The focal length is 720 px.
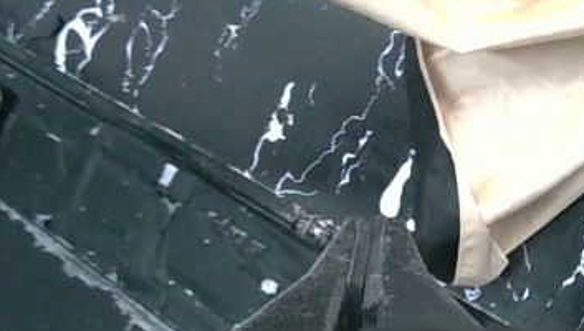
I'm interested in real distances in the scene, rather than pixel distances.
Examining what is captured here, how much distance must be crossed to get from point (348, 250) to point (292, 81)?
192mm

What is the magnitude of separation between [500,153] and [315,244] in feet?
0.343

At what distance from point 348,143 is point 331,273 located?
18.2cm

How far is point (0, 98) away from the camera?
0.405 metres

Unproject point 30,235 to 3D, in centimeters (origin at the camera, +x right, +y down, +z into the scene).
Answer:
(-12.6, 3.4, 37.7)

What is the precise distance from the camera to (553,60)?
21.4cm

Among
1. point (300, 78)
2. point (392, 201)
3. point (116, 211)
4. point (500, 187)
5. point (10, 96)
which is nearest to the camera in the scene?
point (500, 187)

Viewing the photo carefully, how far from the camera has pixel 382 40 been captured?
0.288m

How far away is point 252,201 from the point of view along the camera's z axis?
0.313 meters

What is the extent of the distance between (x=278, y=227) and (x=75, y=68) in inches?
5.84

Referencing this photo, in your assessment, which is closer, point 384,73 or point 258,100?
point 384,73

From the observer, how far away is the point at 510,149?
0.211 m

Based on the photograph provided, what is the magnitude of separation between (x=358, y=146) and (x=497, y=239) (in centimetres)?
7.8

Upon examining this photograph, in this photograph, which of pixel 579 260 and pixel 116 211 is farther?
pixel 116 211

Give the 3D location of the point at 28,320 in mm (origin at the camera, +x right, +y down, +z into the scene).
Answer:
(-123, 74, 367)

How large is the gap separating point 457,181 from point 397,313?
0.119 metres

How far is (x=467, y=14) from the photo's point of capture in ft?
0.617

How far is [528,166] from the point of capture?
0.209 metres

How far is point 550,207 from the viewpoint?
229mm

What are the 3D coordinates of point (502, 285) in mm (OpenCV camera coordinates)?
(75, 43, 248)

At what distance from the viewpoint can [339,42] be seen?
0.299 metres

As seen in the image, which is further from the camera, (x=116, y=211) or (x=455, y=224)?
(x=116, y=211)

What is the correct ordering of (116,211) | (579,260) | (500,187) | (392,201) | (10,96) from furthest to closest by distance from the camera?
(10,96)
(116,211)
(392,201)
(579,260)
(500,187)
